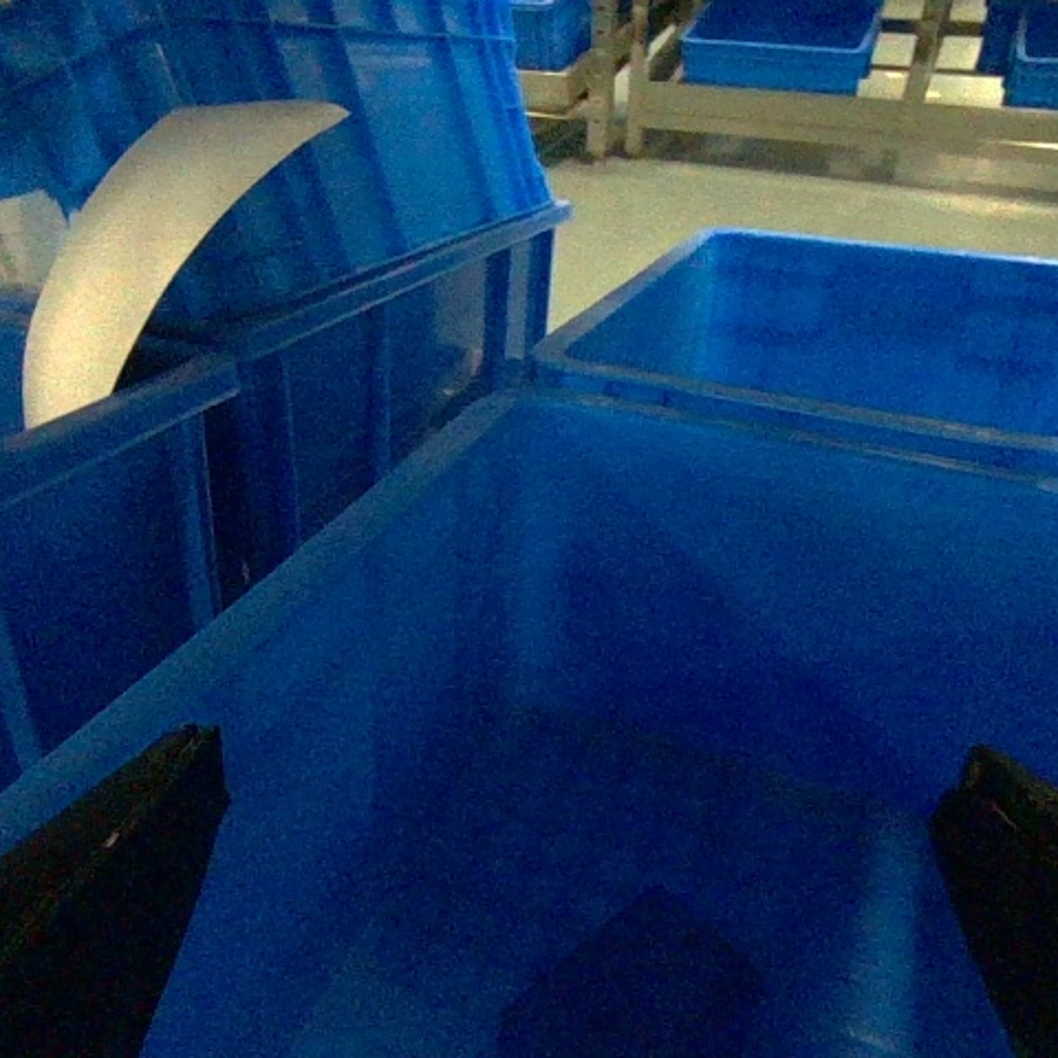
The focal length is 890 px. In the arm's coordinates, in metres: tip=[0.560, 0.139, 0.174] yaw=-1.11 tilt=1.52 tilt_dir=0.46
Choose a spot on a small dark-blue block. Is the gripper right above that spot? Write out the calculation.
Small dark-blue block: pixel (653, 986)
Spot straight below the gripper: (590, 1030)
Offset right in the image ≈ 0.032 m
Offset up in the image ≈ 0.103 m
Image right, in the arm's axes = (cos(yaw), sin(yaw)) = (cos(-1.11), sin(-1.11)) = (0.445, -0.896)
Image up, in the arm's axes = (-sin(yaw), cos(yaw)) = (0.896, 0.445)
Move = offset right · image right + offset up · image up = 0.032 · (0.445, -0.896) + 0.103 · (0.896, 0.445) = (0.107, 0.017) m
Target = tip + move = (0.560, 0.139) + (0.107, 0.017) = (0.667, 0.156) m
Distance to move = √(0.107² + 0.017²) = 0.108 m
Lined up (within 0.02 m)? 0.108 ≥ 0.02, so no
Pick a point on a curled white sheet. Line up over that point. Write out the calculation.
Curled white sheet: pixel (203, 155)
Spot straight below the gripper: (590, 1030)
Offset right in the image ≈ -0.134 m
Offset up in the image ≈ 0.313 m
Image right, in the arm's axes = (cos(yaw), sin(yaw)) = (cos(-1.11), sin(-1.11)) = (0.445, -0.896)
Image up, in the arm's axes = (-sin(yaw), cos(yaw)) = (0.896, 0.445)
Move = offset right · image right + offset up · image up = -0.134 · (0.445, -0.896) + 0.313 · (0.896, 0.445) = (0.221, 0.259) m
Target = tip + move = (0.560, 0.139) + (0.221, 0.259) = (0.781, 0.398) m
Distance to move = √(0.221² + 0.259²) = 0.340 m
Lined up to begin with (within 0.02 m)? 0.340 ≥ 0.02, so no
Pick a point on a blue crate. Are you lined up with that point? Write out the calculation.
Blue crate: pixel (571, 693)
Spot straight below the gripper: (590, 1030)
Offset right in the image ≈ 0.011 m (measured parallel to the ground, though from here the point appears left of the landing spot)
Offset up in the image ≈ 0.242 m
Image right, in the arm's axes = (cos(yaw), sin(yaw)) = (cos(-1.11), sin(-1.11)) = (0.445, -0.896)
Image up, in the arm's axes = (-sin(yaw), cos(yaw)) = (0.896, 0.445)
Move = offset right · image right + offset up · image up = 0.011 · (0.445, -0.896) + 0.242 · (0.896, 0.445) = (0.222, 0.098) m
Target = tip + move = (0.560, 0.139) + (0.222, 0.098) = (0.782, 0.237) m
Distance to move = √(0.222² + 0.098²) = 0.243 m
Lined up (within 0.02 m)? 0.243 ≥ 0.02, so no
